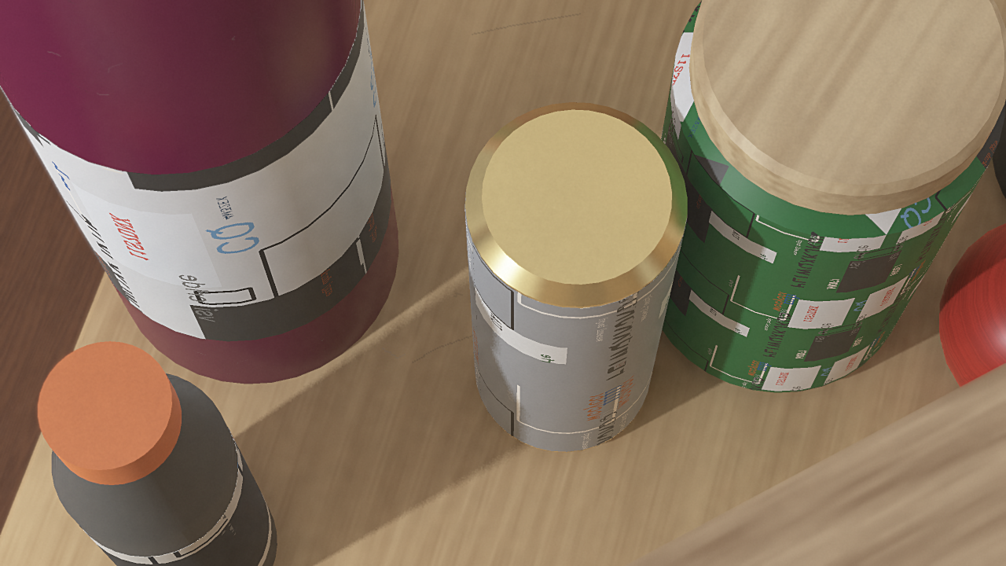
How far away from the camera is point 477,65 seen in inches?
23.63

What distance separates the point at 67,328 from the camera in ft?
4.47

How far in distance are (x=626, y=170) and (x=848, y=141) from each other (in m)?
0.05

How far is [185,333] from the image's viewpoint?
525 millimetres

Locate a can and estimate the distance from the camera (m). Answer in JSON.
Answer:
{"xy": [570, 270], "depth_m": 0.431}

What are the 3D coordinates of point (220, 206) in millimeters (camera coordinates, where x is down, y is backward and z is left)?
(-18, -437, 67)

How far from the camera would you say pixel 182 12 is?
0.35 metres

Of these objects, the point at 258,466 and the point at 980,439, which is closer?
the point at 980,439

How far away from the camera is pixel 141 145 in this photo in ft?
1.32

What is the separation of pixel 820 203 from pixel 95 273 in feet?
3.35

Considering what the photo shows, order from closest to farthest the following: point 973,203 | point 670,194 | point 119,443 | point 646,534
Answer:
point 119,443 → point 670,194 → point 646,534 → point 973,203

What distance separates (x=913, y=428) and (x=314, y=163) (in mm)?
249

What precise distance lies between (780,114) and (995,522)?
22.6 centimetres

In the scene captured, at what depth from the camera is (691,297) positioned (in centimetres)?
51.7

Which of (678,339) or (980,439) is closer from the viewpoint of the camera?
(980,439)

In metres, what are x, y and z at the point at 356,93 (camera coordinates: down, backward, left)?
(-0.046, -0.446, 0.035)

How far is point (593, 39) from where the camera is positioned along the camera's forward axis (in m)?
0.60

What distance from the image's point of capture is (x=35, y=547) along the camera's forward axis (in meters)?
0.54
